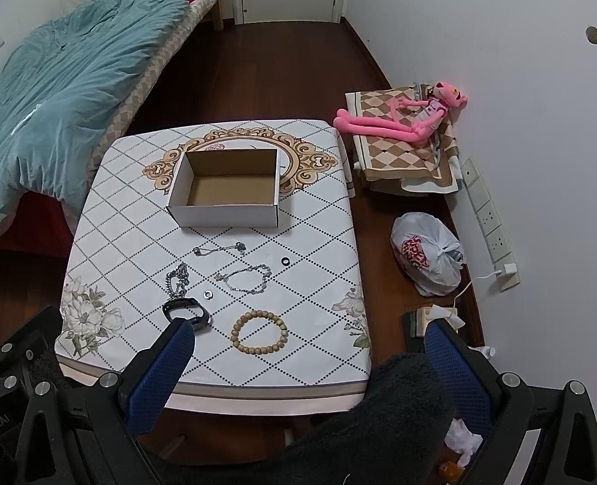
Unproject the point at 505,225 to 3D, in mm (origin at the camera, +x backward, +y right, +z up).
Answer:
(-630, 591, 48)

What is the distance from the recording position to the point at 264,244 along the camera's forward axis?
1.496ft

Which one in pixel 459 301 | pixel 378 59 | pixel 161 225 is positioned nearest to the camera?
pixel 161 225

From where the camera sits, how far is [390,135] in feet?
2.904

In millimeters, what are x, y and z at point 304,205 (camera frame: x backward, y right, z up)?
(-491, 11, 66)

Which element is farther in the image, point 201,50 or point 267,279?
point 201,50

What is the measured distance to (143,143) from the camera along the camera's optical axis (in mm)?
558

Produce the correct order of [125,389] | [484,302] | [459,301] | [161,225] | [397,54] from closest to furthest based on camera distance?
[125,389], [161,225], [484,302], [459,301], [397,54]

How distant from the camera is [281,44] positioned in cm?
162.9

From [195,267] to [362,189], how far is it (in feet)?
2.580

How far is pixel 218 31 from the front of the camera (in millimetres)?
1767

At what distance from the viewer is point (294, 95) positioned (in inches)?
52.11

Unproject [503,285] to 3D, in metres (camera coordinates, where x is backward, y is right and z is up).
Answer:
(-0.645, 0.603, -0.127)

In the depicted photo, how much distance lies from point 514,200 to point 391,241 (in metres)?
0.433

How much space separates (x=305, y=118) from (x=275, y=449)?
135.5 cm

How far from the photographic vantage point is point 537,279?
0.506 meters

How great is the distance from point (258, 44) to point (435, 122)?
154.3 cm

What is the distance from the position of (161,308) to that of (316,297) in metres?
0.253

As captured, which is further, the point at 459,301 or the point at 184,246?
the point at 459,301

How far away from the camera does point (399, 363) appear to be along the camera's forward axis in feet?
1.258

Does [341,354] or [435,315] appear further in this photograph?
[435,315]

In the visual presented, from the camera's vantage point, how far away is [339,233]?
46.7 cm

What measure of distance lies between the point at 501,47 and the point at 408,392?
2.884 feet
